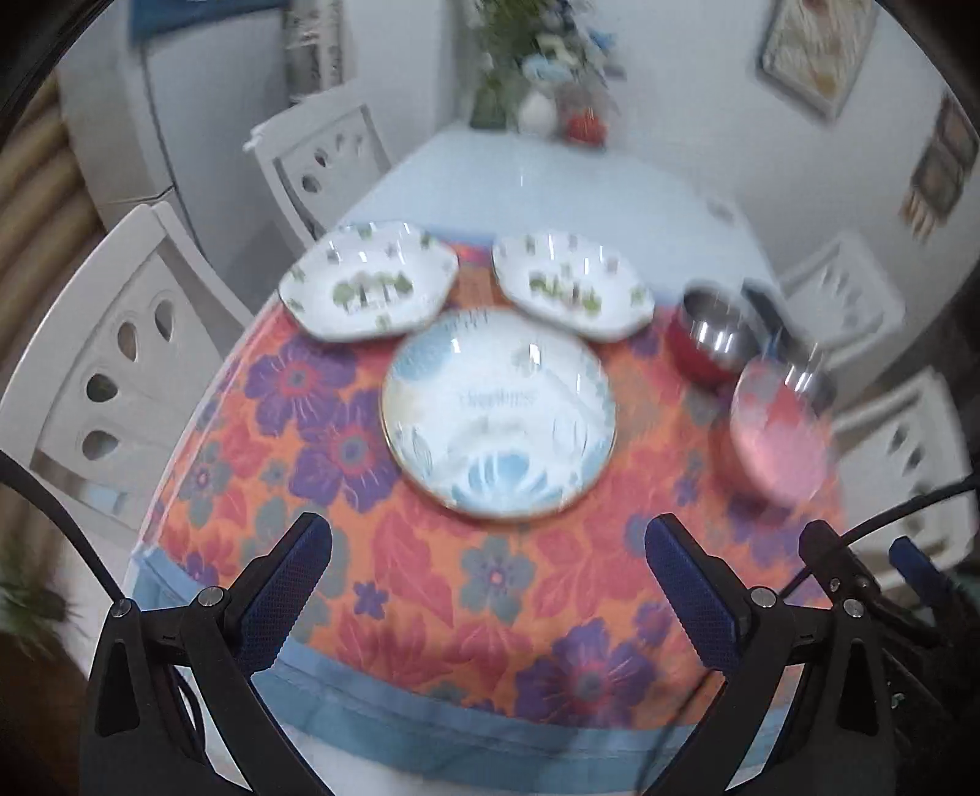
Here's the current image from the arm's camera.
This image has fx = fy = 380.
Is the gripper opening of 18 in wide enough to fit around the flowered plate at 498,410? Return a boolean. true
I need the steel bowl at 705,352 at the flowered plate at 498,410. Do I move it left or right in the picture? left
With respect to the pink patterned bowl at 773,446, what is the relative position of the floral cloth at 549,620 along the camera's left/right, up/down and forward/back axes? Measure in inches. left: 11.0 in, down: 4.7 in, back: 3.3 in
In the image, is the floral cloth at 549,620 up or down from the flowered plate at 498,410? down
The steel bowl at 705,352 is the goal: which vertical direction on screen gets the floral cloth at 549,620 there? up
